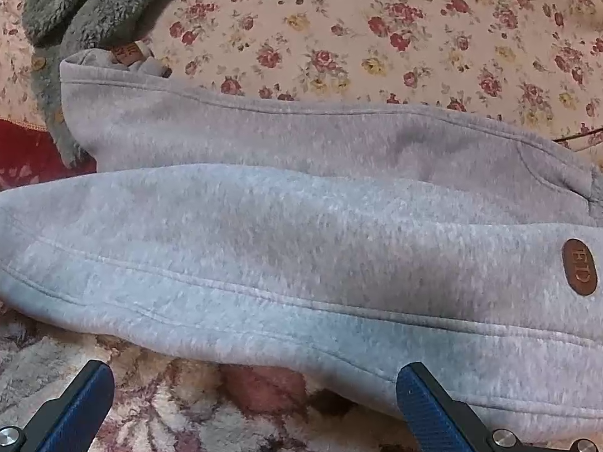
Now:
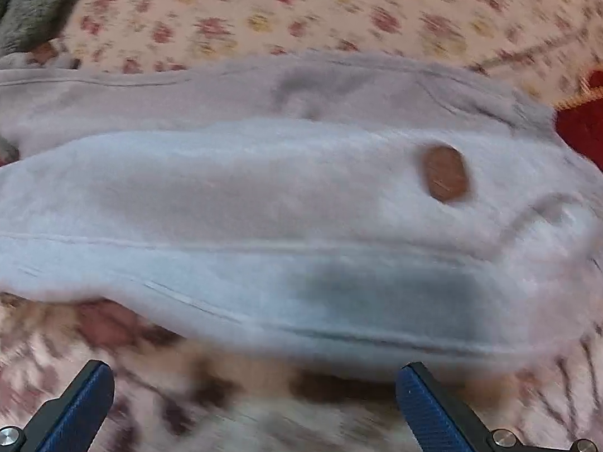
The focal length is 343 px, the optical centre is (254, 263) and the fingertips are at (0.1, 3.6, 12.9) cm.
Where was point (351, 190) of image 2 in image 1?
[522, 280]
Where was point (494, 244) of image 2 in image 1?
out of view
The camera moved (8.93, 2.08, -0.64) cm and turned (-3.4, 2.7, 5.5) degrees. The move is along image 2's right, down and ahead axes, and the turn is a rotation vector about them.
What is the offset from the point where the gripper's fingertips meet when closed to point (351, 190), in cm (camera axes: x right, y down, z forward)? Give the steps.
In image 1: (522, 280)
Lens distortion: too large to triangulate
Depth ≈ 15.4 cm
Right of the camera ≈ 4.6 cm
Down from the camera ≈ -3.4 cm
From the fingertips = (right, down, depth) − fingertips = (4.6, -3.4, 15.4) − (0.1, 3.6, 12.9) = (4.5, -7.0, 2.5) cm
If I closed now, would that point be between the fingertips? no
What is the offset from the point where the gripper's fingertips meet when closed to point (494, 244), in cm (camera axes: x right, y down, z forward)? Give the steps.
In image 1: out of view, so can't triangulate
Depth ≈ 13.1 cm
Right of the camera ≈ 11.2 cm
Down from the camera ≈ -0.9 cm
From the fingertips = (right, down, depth) − fingertips = (11.2, -0.9, 13.1) − (0.1, 3.6, 12.9) = (11.1, -4.5, 0.2) cm
If I closed now, would that point be between the fingertips? no
